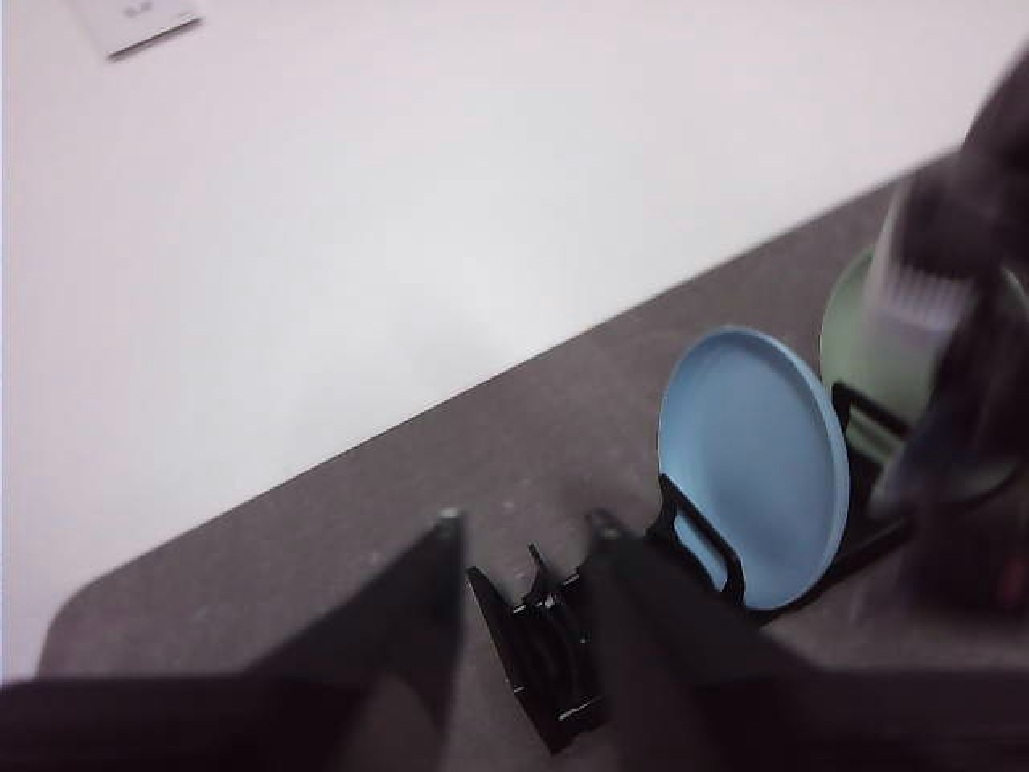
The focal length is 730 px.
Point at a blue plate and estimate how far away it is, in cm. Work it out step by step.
Location: (751, 446)
Opposite edges: (691, 347), (828, 565)
Size in pixels = √((828 − 691)² + (565 − 347)²) = 257 px
Actual size ≈ 19.0 cm
Depth = focal length × actual size / size in pixels = 730 × 19.0 / 257 = 54.0 cm
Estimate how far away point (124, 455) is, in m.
0.799
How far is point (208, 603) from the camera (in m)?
0.750
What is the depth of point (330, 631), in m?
0.088
